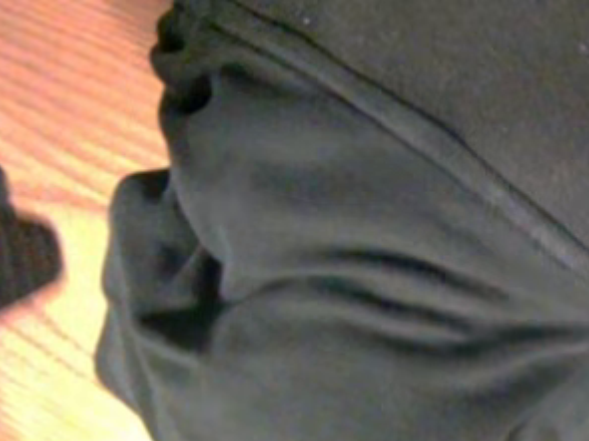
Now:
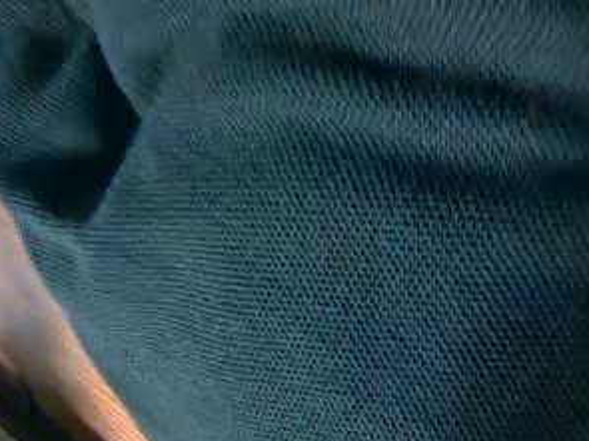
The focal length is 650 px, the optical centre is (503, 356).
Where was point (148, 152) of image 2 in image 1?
[241, 321]
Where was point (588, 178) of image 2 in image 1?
[460, 348]
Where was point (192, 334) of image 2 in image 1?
[255, 412]
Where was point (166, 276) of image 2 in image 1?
[244, 382]
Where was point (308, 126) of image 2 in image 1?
[336, 319]
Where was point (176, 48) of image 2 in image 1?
[263, 274]
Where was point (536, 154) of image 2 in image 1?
[439, 338]
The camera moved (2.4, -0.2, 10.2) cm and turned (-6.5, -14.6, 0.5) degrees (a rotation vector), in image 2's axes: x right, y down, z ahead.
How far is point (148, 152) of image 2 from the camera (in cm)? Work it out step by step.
Match in image 1: (241, 321)
Lens distortion: small
Without the rotation = (241, 321) rotated by (6.5, 14.6, -0.5) degrees = (417, 252)
Parallax in x = 417 − 148 = 269 px
Pixels from centre = 417 − 503 = -86 px
Depth = (focal length × move right − pixels from centre × move ahead) / parallax = (650 × 2.4 − (-86) × 10.2) / 269 = (1560 − (-877.2)) / 269 = 2437.2 / 269 = 9.1 cm
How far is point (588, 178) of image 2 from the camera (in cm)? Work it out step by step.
Match in image 1: (460, 348)
Lens distortion: small
Without the rotation = (460, 348) rotated by (6.5, 14.6, -0.5) degrees = (627, 272)
Parallax in y = 272 − 178 = 94 px
Pixels from centre = 272 − 356 = -84 px
Depth = (focal length × move down − pixels from centre × move ahead) / parallax = (650 × (-0.2) − (-84) × 10.2) / 94 = (-130 − (-856.8)) / 94 = 726.8 / 94 = 7.7 cm
